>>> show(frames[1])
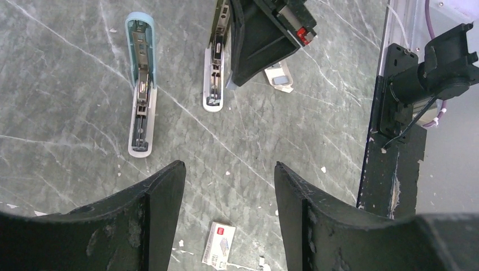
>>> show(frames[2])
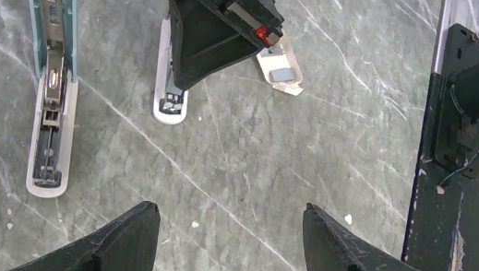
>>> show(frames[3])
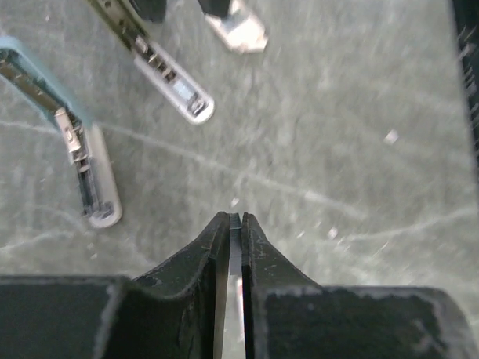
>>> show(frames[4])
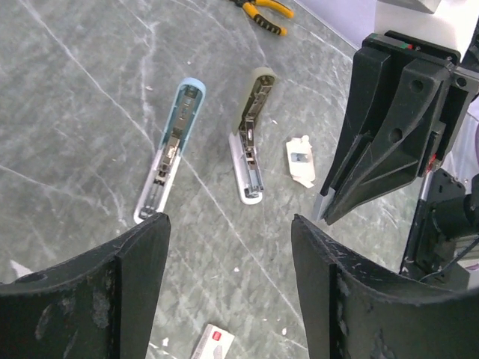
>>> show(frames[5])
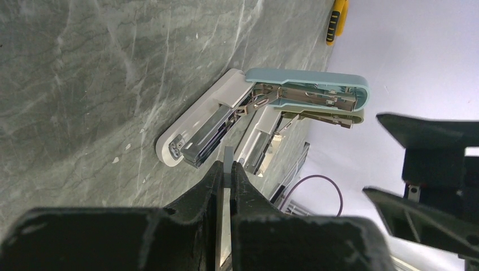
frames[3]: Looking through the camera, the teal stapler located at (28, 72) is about 270 mm away.
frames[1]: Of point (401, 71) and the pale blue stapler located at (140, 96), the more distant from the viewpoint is point (401, 71).
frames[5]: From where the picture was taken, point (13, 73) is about 92 mm away.
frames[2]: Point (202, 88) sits 387 mm from the camera.
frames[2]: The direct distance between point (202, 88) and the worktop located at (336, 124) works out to 149 mm.
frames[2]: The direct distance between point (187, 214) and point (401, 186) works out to 243 mm.
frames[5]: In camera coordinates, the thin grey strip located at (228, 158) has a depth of 147 mm.
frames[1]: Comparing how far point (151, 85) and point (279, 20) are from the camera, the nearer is point (279, 20).
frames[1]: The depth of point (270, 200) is 364 mm.
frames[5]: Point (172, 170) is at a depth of 205 mm.
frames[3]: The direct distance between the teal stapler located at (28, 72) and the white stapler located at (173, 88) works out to 118 mm.
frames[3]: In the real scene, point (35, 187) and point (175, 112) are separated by 162 mm, point to point.
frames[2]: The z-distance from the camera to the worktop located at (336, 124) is 429 mm.
